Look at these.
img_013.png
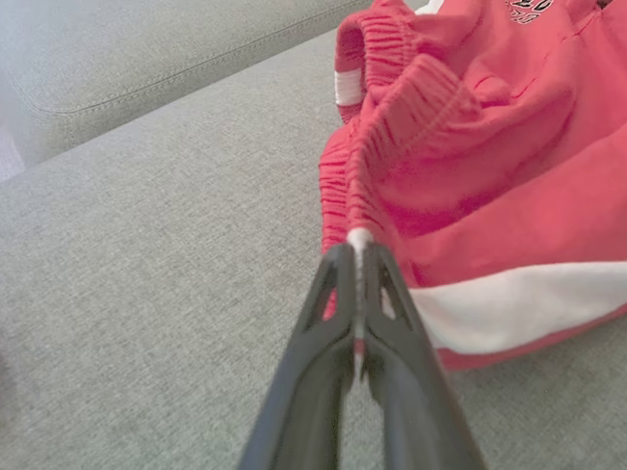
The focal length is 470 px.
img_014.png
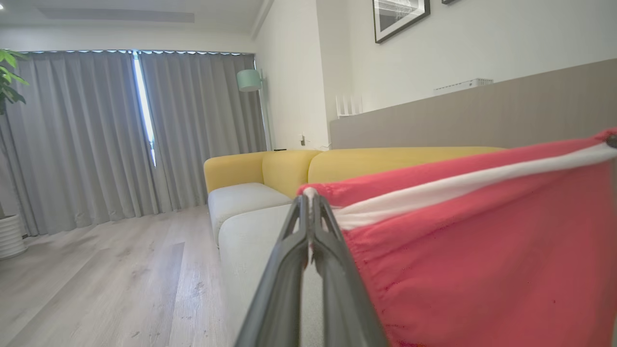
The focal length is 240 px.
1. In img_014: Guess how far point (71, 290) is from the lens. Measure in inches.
roughly 53.5 inches
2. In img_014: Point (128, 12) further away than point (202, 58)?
no
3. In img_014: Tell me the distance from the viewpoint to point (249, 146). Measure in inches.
roughly 136.6 inches
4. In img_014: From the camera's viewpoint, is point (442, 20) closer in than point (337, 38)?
yes
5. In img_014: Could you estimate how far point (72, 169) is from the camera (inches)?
roughly 103.9 inches
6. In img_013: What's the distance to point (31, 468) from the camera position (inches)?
roughly 5.5 inches
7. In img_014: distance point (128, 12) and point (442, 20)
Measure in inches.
roughly 127.2 inches
